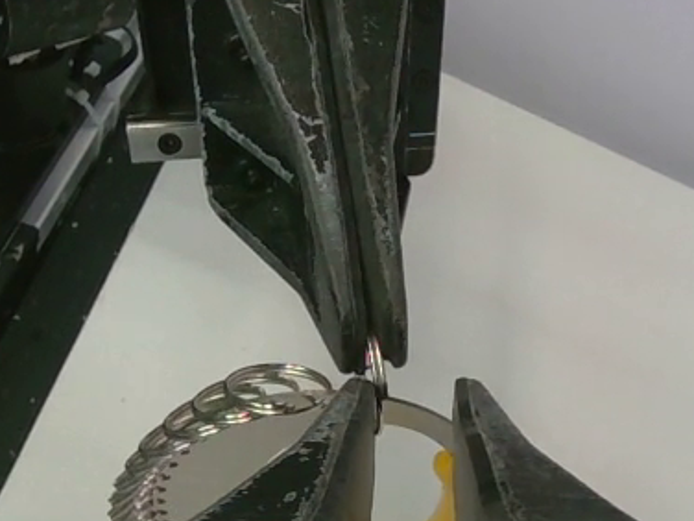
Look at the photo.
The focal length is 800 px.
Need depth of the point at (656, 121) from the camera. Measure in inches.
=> 28.4in
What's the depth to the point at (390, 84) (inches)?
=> 6.2in
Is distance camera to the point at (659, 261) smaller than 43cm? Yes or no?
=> no
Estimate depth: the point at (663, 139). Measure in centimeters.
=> 73.6cm
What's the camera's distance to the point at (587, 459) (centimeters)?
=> 45.9cm
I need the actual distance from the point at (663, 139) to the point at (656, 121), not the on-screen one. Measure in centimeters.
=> 2.4cm
